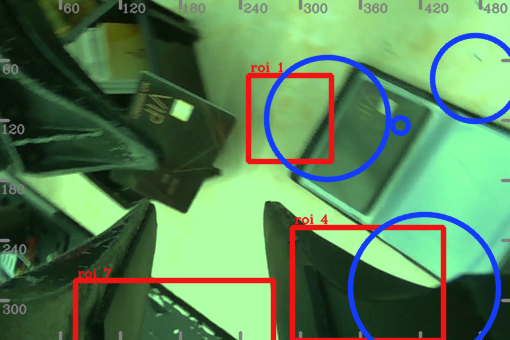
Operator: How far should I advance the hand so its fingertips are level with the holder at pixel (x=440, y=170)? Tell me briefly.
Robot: 7.1cm in the pointing direction.
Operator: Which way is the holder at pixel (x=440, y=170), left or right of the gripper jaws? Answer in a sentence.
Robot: The answer is right.
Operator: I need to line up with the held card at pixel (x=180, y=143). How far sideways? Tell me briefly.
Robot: 1.9cm left, more or less.
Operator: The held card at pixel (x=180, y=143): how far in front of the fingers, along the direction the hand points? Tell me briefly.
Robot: 6.3cm in the pointing direction.
